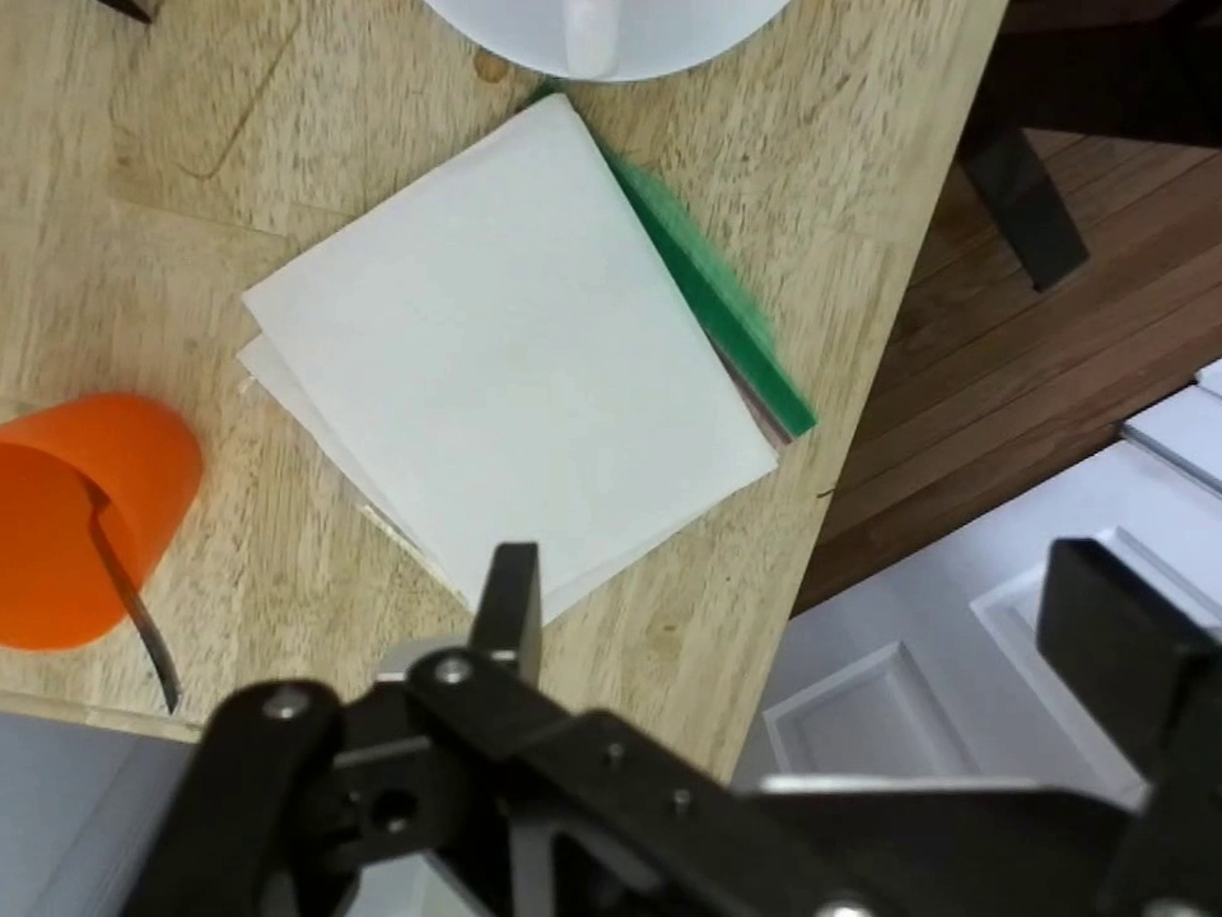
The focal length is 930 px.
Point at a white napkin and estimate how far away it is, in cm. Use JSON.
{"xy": [519, 344], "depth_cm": 36.1}
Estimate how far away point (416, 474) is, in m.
0.38
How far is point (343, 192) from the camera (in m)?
0.34
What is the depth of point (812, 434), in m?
0.39
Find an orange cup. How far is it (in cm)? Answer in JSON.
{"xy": [50, 516], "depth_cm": 30.9}
